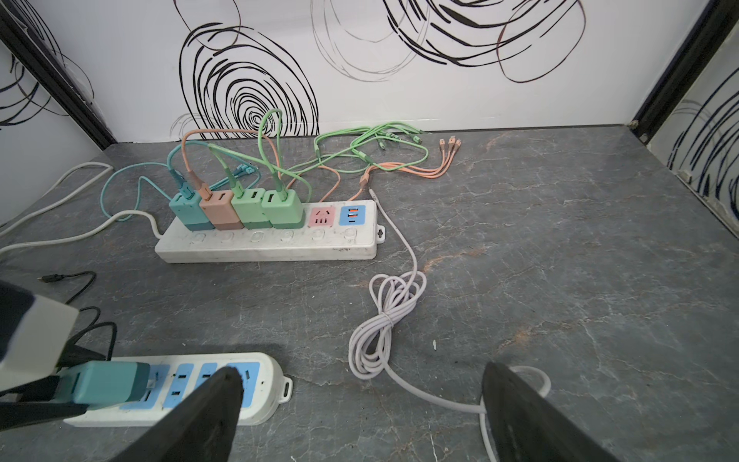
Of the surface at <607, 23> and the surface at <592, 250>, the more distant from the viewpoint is the surface at <607, 23>.
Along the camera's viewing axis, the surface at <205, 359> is 9.7 inches out.
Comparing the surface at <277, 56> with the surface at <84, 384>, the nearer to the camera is the surface at <84, 384>.
